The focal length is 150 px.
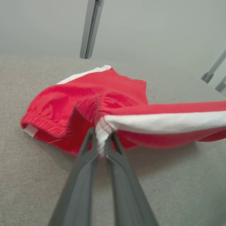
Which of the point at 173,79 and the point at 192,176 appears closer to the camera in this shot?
the point at 192,176

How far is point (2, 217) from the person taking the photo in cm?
15.3

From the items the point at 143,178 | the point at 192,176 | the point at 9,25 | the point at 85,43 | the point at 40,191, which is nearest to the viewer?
the point at 40,191

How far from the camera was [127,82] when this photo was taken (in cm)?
39.0

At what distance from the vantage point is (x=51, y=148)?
0.723 ft

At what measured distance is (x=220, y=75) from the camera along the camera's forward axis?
1173mm

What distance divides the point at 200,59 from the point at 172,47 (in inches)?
12.12

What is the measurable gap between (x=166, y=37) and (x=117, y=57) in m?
0.300

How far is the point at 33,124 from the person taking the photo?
19.5cm

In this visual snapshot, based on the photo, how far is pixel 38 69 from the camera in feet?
1.169

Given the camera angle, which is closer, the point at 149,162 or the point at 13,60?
the point at 149,162

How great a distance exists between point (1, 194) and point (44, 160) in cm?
6.1

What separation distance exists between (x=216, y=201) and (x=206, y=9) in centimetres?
99.9

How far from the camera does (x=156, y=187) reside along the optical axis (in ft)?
0.769

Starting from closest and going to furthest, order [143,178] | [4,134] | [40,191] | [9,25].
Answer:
[40,191] < [4,134] < [143,178] < [9,25]

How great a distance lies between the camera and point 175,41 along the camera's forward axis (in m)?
0.935

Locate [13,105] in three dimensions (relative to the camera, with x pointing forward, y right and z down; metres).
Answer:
(0.252, -0.169, -0.013)

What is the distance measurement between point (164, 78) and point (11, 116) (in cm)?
49.8

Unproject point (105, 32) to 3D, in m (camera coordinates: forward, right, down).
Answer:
(0.750, -0.034, -0.386)

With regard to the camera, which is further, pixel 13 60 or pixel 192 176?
pixel 13 60

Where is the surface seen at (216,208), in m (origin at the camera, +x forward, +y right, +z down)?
(0.239, 0.165, 0.152)

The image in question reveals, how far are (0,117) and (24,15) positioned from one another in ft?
1.740

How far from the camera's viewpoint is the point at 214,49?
3.609 ft
